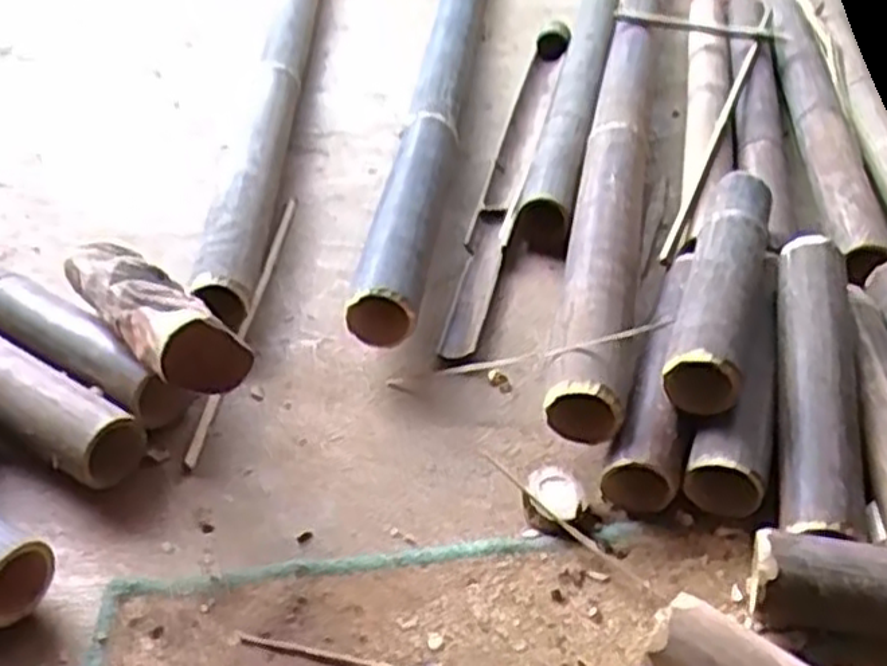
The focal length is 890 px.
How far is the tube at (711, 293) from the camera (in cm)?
75.2
